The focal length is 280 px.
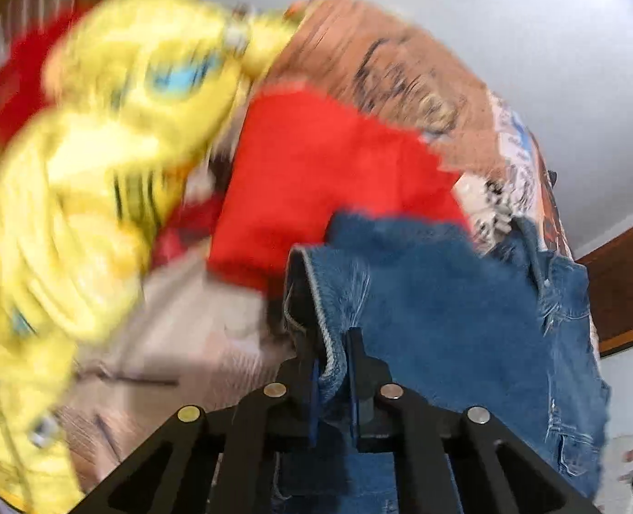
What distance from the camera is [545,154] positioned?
43.54 inches

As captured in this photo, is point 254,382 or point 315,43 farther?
point 315,43

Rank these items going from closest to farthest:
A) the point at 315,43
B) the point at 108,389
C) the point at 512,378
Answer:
the point at 108,389, the point at 512,378, the point at 315,43

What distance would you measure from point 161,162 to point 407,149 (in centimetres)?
24.9

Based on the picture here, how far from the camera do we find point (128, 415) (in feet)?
0.445

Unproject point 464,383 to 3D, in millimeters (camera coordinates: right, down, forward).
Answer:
(95, 82, 151)

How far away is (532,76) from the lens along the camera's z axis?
808 millimetres

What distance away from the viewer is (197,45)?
7.80 inches

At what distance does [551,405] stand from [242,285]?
30.4 centimetres

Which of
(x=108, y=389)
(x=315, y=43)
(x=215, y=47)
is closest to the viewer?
(x=108, y=389)

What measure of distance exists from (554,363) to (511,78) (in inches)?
52.74

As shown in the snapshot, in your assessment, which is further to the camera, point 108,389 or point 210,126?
point 210,126

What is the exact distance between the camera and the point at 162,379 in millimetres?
157

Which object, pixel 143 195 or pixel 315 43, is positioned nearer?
pixel 143 195

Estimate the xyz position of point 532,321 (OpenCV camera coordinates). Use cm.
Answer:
(19.5, 5.8, 19.4)

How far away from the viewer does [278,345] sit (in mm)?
188

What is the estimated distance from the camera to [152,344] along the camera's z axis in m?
0.169

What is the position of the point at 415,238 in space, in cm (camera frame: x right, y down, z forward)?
(7.3, -1.4, 19.9)

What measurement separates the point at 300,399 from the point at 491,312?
0.585 ft

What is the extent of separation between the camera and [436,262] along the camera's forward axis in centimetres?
19.2

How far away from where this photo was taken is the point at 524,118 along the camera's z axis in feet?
3.307

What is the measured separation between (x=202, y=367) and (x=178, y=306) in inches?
2.03

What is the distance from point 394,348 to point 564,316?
0.862 feet
